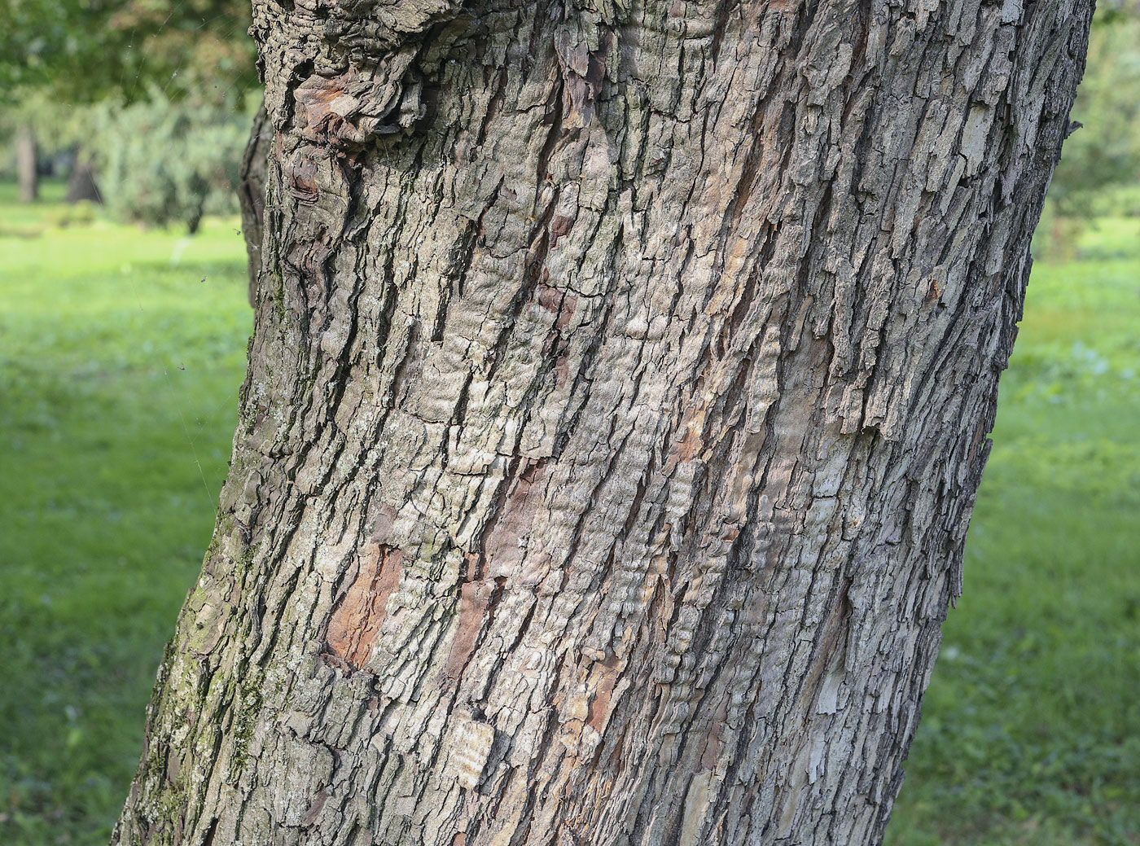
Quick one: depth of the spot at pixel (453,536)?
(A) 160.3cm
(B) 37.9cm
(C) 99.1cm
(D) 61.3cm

(C) 99.1cm

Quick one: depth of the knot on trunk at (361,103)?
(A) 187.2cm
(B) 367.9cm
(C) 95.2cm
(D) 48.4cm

(C) 95.2cm

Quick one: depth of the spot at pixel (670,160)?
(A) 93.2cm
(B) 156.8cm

(A) 93.2cm

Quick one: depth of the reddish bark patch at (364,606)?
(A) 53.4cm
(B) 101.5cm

(B) 101.5cm

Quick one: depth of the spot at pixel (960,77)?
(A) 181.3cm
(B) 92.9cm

(B) 92.9cm

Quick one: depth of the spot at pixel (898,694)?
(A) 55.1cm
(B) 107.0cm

(B) 107.0cm

